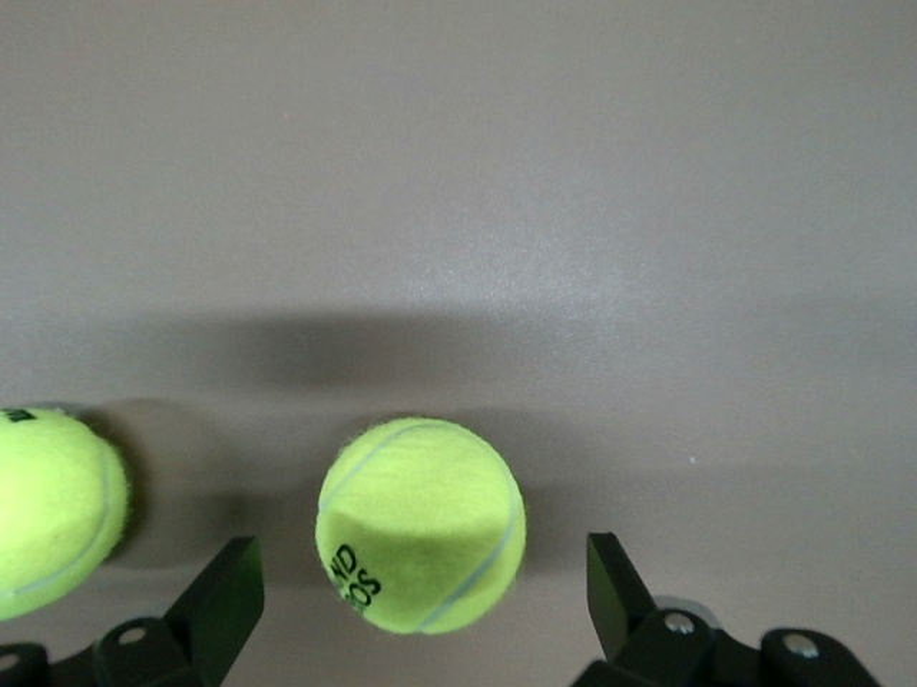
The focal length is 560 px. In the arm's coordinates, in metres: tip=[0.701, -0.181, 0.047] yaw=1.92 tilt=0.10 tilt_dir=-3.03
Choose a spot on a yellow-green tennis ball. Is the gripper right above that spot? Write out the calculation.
Yellow-green tennis ball: at (421, 514)
Going straight down, the gripper lands at: (425, 547)
Offset right in the image ≈ 0.000 m
Offset up in the image ≈ 0.011 m
Image right, in the arm's axes = (cos(yaw), sin(yaw)) = (cos(1.92), sin(1.92)) = (-0.342, 0.940)
Image up, in the arm's axes = (-sin(yaw), cos(yaw)) = (-0.940, -0.342)
Move = offset right * image right + offset up * image up = 0.000 * (-0.342, 0.940) + 0.011 * (-0.940, -0.342) = (-0.010, -0.004) m
Goal = tip + move = (0.701, -0.181) + (-0.010, -0.004) = (0.691, -0.185) m
Length of the move = sqrt((-0.010)^2 + (-0.004)^2) = 0.011 m
Lined up (within 0.02 m)? 0.011 < 0.02, so yes
